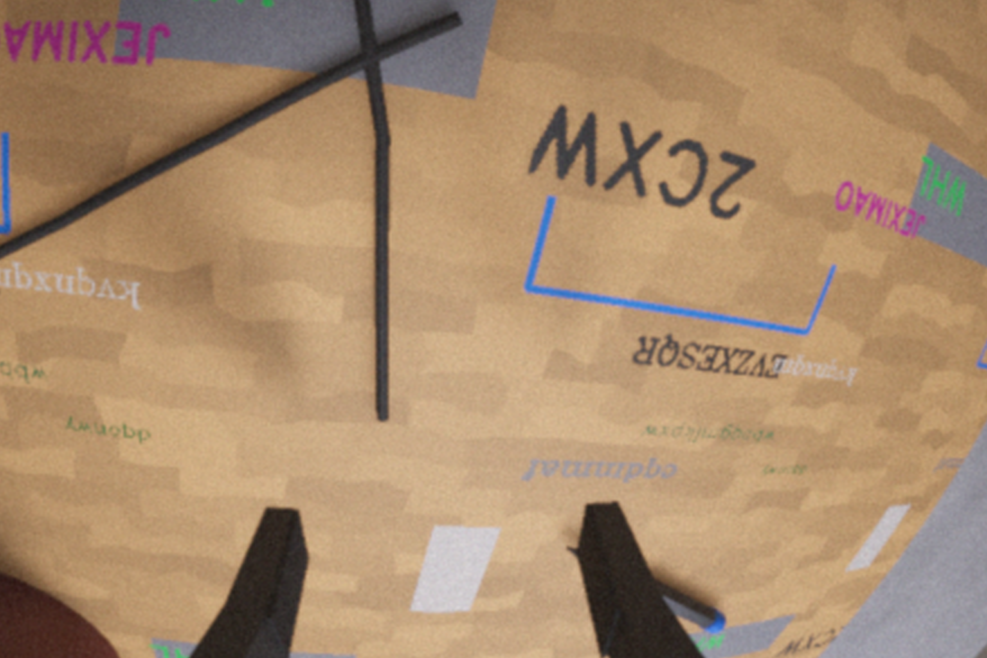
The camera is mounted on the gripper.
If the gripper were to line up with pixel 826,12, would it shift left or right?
right

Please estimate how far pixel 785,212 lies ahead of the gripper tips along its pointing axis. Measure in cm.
4.9

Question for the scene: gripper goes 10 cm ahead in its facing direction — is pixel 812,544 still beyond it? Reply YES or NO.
NO

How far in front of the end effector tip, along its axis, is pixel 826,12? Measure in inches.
1.9

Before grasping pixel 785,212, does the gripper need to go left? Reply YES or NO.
NO

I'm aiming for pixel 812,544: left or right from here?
right

